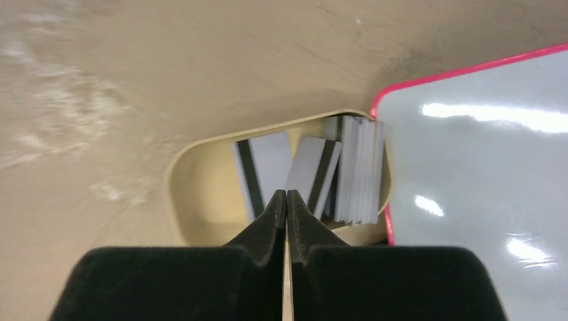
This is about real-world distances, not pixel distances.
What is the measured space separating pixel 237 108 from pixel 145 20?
0.107 m

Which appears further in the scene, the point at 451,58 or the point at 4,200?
the point at 451,58

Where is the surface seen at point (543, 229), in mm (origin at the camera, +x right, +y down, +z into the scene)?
(202, 51, 229)

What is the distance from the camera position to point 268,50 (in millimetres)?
271

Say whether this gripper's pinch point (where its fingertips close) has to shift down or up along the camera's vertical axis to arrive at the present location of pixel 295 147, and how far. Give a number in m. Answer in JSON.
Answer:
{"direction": "up", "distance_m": 0.032}

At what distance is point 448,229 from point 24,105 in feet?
1.244

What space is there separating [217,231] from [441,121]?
22.9 centimetres

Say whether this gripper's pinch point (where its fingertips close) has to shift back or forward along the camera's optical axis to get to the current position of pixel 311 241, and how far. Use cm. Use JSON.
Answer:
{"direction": "back", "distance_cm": 6.8}

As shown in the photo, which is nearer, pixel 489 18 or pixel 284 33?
pixel 284 33

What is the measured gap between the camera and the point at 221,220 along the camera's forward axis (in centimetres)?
27.5

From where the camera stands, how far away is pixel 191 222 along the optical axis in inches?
10.33

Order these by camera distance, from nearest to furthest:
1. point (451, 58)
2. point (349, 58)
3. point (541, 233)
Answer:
1. point (541, 233)
2. point (349, 58)
3. point (451, 58)

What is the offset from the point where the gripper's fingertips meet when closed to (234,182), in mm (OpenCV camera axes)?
(-50, 1, 123)

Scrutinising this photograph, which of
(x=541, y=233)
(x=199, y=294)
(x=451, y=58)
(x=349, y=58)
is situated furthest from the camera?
(x=451, y=58)

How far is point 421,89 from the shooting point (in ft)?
0.864

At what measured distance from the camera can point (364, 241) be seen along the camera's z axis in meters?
0.305

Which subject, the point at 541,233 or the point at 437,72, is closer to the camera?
the point at 541,233

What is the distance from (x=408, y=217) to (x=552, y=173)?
115 millimetres

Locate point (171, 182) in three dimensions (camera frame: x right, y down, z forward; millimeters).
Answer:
(-99, 14, 243)

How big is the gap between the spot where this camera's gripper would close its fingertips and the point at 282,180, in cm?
12.9

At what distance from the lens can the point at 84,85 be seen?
243 millimetres

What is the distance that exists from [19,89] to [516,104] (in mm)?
403

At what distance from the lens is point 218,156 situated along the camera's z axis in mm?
269

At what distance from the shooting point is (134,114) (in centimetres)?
25.3

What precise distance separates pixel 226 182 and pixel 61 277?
0.164 metres

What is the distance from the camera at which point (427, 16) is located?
30.0 centimetres

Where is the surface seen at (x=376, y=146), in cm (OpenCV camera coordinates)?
(7.0, -1.5, 23.4)
